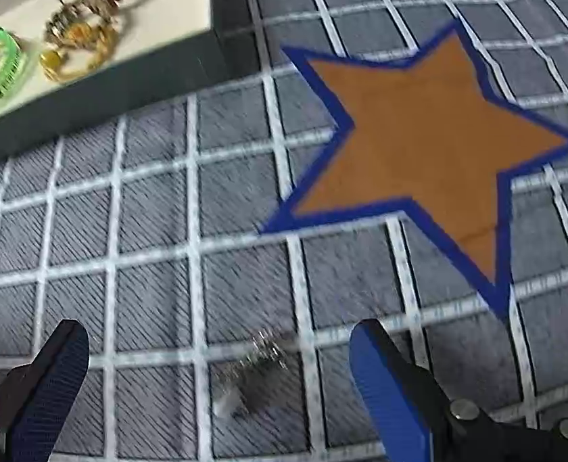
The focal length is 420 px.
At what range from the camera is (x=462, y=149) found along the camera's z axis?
16.8cm

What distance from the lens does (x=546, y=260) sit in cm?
14.4

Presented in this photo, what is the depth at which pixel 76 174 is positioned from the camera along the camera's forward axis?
0.190m

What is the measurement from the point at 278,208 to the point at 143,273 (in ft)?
0.203

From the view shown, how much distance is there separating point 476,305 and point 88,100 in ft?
0.653

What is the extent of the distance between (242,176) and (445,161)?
3.46 inches

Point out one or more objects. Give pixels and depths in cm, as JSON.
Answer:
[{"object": "tray", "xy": [67, 109], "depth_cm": 18.7}, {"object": "small silver earring", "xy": [256, 366], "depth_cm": 14.4}]

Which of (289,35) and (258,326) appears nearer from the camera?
(258,326)

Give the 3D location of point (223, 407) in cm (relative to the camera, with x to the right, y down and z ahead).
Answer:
(-1.9, 6.2, 13.5)

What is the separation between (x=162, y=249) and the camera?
16.8 cm

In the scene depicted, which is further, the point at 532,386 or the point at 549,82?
the point at 549,82

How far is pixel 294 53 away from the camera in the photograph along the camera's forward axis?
20.3 centimetres

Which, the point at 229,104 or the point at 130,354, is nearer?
the point at 130,354

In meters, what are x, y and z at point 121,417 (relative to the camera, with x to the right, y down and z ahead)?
(-0.060, 0.073, 0.140)

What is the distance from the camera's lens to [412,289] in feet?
0.486

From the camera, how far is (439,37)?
0.648 ft

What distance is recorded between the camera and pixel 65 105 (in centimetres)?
18.5

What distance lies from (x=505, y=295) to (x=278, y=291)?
0.088m
